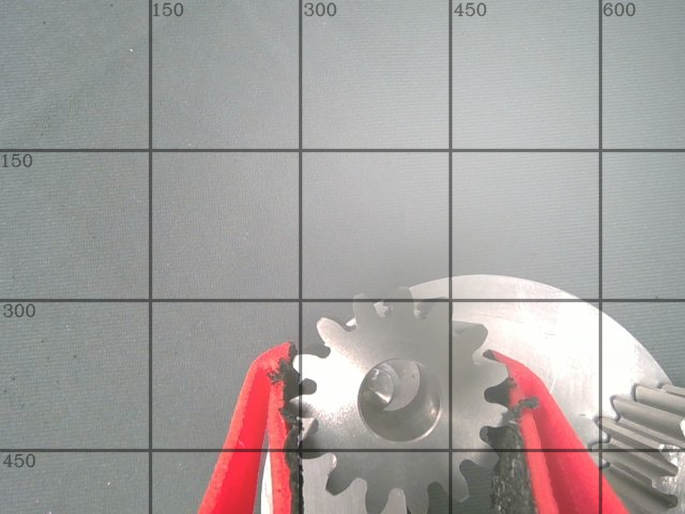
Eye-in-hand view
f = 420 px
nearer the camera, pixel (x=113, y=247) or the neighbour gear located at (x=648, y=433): neighbour gear located at (x=648, y=433)
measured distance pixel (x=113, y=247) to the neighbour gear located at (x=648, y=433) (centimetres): 16.8
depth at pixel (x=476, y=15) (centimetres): 14.8
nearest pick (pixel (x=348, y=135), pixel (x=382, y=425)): pixel (x=382, y=425)
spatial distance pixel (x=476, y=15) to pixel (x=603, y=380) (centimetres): 13.1
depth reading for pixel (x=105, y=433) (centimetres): 12.8
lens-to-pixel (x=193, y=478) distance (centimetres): 12.7
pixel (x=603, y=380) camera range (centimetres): 12.7
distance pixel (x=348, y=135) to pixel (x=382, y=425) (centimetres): 9.7
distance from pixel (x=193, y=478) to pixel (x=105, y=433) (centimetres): 3.1
